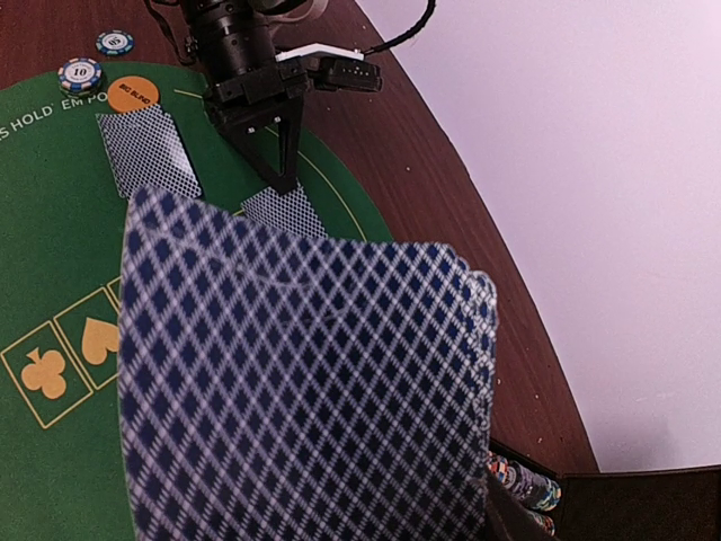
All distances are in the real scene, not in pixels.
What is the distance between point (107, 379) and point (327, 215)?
0.772 ft

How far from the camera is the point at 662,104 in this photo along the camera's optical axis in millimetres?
339

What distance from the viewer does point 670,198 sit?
1.198 feet

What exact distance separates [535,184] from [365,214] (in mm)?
271

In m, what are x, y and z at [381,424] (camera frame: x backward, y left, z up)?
(-0.061, -0.003, -0.026)

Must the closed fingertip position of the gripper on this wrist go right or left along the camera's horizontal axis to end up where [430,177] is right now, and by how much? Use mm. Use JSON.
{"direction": "right", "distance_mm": 84}

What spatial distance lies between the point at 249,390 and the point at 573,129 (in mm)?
523

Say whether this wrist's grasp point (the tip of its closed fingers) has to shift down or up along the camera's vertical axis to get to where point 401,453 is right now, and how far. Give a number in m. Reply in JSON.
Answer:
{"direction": "up", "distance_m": 0.022}

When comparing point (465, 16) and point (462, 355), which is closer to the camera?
point (462, 355)

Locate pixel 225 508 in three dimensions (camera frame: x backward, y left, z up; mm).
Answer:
(-43, 19, -33)

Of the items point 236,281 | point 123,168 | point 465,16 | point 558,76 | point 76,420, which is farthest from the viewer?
point 465,16

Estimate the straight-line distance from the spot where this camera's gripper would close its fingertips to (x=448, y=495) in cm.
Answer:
3.6

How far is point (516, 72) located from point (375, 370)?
21.34 inches

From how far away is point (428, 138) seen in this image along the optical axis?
52.8 centimetres

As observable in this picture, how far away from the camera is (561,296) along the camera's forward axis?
504mm

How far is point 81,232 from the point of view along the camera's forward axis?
217mm

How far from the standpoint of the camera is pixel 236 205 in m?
0.301

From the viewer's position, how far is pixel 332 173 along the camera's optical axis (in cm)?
38.2

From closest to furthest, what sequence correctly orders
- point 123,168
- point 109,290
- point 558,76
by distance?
point 109,290
point 123,168
point 558,76

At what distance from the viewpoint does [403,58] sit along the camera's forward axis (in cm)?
58.2

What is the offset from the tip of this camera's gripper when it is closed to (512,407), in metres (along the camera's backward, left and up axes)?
(-0.322, -0.173, -0.113)

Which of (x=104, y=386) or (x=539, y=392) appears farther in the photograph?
(x=539, y=392)

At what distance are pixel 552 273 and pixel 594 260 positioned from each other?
0.066 meters

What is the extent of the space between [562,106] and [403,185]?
0.249 metres

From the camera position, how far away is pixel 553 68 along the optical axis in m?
0.428

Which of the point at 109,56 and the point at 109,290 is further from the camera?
the point at 109,56

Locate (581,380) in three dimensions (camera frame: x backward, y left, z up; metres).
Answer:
(-0.503, -0.330, -0.173)
